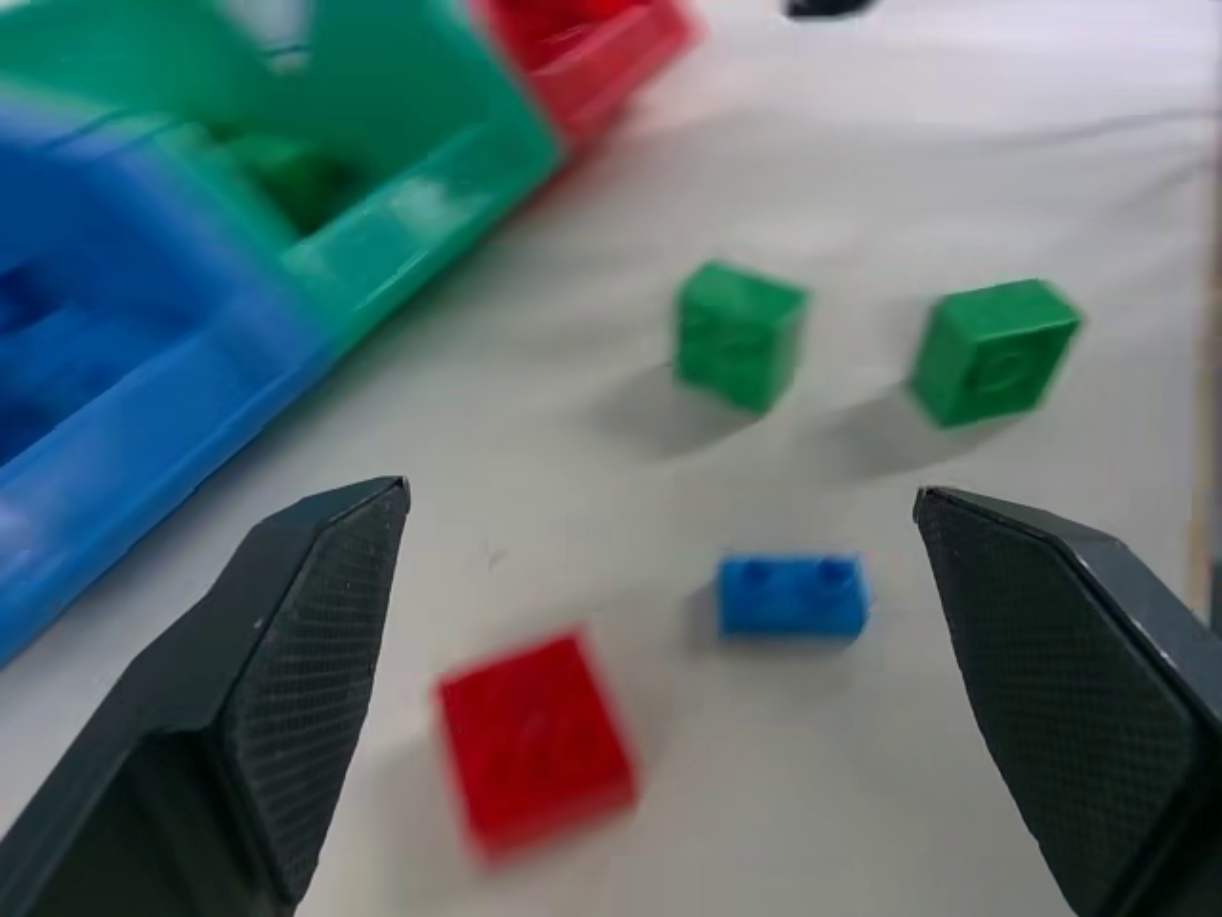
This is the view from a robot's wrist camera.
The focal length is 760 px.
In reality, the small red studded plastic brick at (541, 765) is 3.0 cm wide.
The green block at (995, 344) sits 18.6 cm from the camera.
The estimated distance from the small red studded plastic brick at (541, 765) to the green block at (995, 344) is 14.6 cm.
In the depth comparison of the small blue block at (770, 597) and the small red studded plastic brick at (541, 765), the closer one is the small red studded plastic brick.
